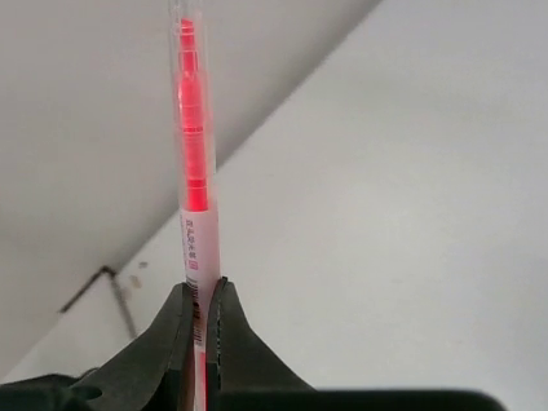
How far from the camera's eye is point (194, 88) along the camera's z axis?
12.1 cm

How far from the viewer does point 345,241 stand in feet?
1.569

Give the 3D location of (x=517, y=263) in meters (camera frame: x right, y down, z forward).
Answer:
(0.171, 0.041, 0.374)

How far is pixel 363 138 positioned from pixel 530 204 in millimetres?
193

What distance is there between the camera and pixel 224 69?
0.653 metres

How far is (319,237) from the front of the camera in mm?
500

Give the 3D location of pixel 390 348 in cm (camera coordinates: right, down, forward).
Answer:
(8.7, 10.8, 38.9)

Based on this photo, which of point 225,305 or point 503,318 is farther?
point 503,318

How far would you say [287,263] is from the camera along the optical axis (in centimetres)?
50.5

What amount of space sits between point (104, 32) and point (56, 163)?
0.540 ft

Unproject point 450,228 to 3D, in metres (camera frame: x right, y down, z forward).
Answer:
(0.140, 0.019, 0.422)

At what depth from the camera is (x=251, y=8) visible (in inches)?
25.13

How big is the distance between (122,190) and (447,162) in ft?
1.312

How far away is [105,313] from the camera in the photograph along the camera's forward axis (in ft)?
2.090

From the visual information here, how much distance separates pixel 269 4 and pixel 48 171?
13.47 inches

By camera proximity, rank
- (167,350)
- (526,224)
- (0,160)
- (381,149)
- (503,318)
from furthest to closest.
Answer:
(0,160)
(381,149)
(526,224)
(503,318)
(167,350)

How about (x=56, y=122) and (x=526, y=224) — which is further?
(x=56, y=122)

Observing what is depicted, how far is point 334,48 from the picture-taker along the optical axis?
2.339 feet

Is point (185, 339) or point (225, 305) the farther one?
point (225, 305)

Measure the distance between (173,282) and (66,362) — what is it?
186mm

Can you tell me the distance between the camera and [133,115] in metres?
0.623

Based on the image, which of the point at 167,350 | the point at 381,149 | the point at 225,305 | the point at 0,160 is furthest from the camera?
the point at 0,160

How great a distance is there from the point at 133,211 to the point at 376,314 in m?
0.386
